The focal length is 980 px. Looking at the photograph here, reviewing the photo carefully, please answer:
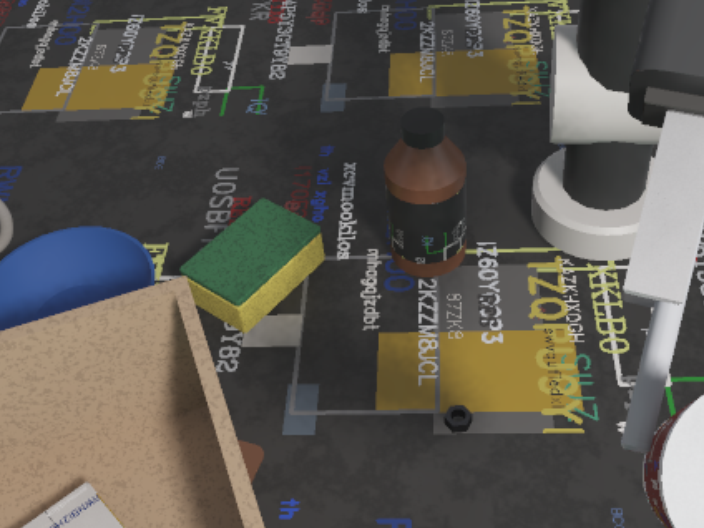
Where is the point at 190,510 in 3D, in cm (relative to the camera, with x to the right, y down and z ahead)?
(-10.2, 15.6, 61.6)

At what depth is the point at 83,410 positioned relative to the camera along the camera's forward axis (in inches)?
24.98

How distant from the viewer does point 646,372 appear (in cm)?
31.5

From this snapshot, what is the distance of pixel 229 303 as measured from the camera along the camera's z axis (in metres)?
0.70

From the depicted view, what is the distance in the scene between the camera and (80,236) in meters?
0.76

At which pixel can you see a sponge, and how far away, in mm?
(254, 264), 716 mm

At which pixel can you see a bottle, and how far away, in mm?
(425, 196), 682 mm

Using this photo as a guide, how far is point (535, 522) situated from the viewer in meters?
0.59

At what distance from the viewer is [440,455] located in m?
0.63

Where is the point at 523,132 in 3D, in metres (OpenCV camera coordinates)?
(0.150, -0.115, 0.851)

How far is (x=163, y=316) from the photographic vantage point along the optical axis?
1.968ft

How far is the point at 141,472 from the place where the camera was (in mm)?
639

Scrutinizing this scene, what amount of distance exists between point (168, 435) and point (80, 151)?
0.34 m
